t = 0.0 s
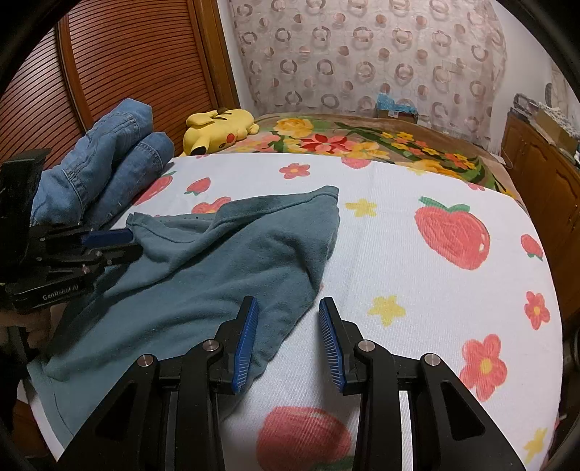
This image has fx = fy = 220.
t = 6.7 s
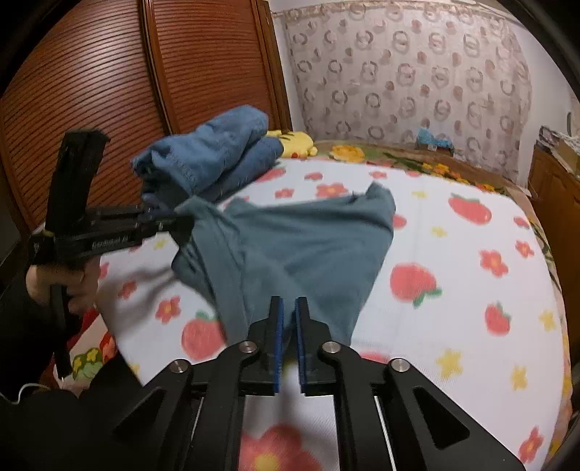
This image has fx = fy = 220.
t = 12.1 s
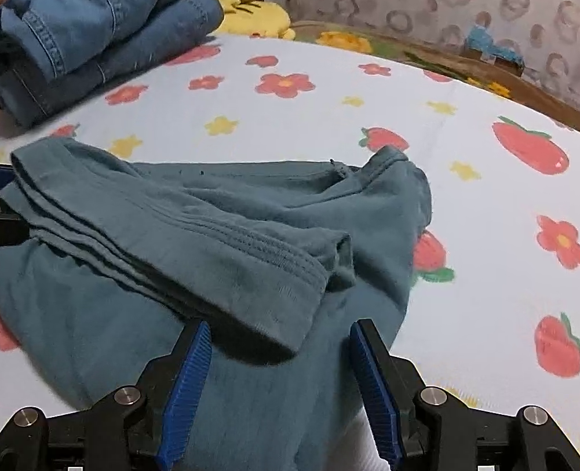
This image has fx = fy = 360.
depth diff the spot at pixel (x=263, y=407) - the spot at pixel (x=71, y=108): -0.21 metres
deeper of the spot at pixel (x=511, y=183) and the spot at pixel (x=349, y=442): The spot at pixel (x=511, y=183)
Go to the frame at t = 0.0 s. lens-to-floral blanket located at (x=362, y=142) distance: 0.93 metres
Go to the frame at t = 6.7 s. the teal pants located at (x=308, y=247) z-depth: 0.24 metres
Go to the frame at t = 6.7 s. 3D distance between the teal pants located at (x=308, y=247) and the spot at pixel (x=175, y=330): 0.15 metres
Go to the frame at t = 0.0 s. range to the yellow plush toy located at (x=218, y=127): 0.92 metres
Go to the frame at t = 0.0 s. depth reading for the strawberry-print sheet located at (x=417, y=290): 0.13 metres
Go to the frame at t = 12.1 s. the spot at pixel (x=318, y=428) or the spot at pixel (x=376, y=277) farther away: The spot at pixel (x=376, y=277)
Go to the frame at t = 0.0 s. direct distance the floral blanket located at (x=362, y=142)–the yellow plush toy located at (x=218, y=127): 0.65 metres
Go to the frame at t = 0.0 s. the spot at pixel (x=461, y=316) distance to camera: 0.11 metres
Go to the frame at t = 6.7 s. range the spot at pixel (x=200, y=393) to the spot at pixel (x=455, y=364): 0.16 metres
